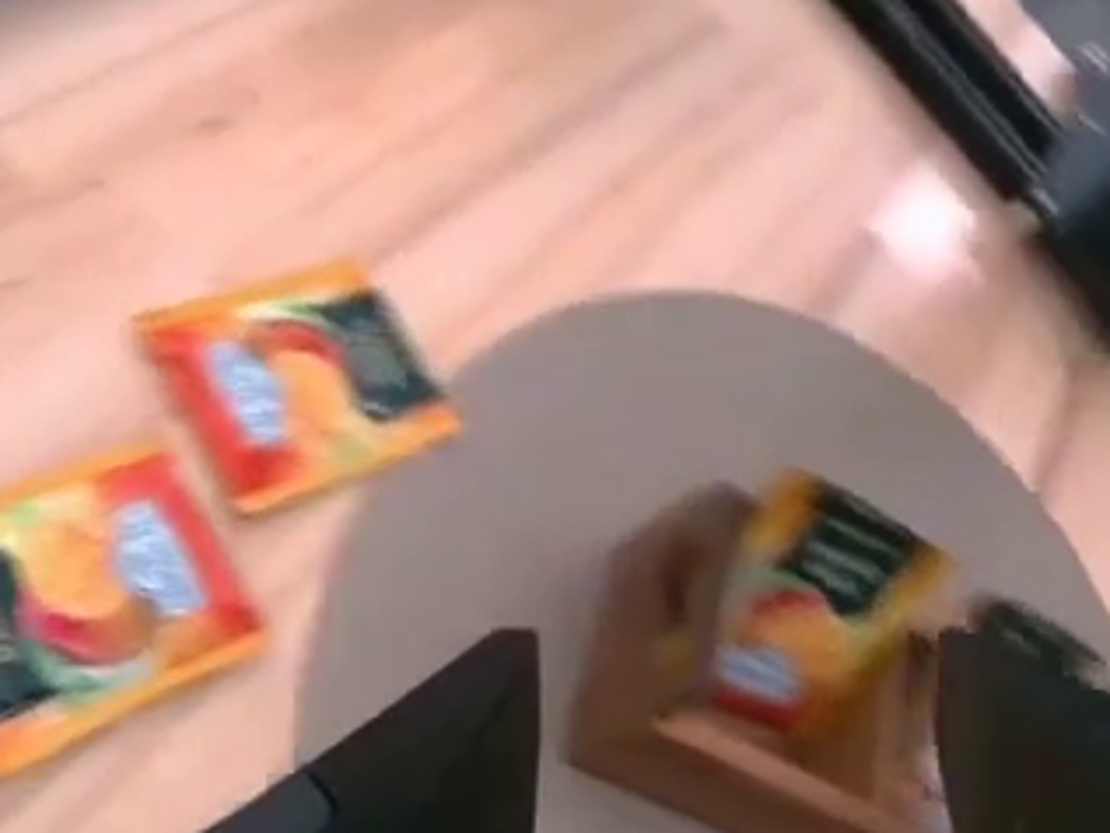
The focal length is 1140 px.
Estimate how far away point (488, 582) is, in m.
0.346
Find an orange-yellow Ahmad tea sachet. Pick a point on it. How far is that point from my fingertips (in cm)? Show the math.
Where the fingertips would meet: pixel (744, 687), depth ~ 11.0 cm
Orange-yellow Ahmad tea sachet: pixel (57, 586), depth ~ 27.5 cm
Ahead = object depth - fingertip depth = 27.5 - 11.0 = 16.5 cm
Right of the fingertips ~ -15.2 cm
Down from the fingertips ~ 0.4 cm
Distance = sqrt(ahead**2 + right**2 + down**2) = sqrt(16.5**2 + (-15.2)**2 + 0.4**2) = 22.4 cm
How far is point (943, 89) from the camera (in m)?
0.598
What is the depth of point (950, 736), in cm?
10.2
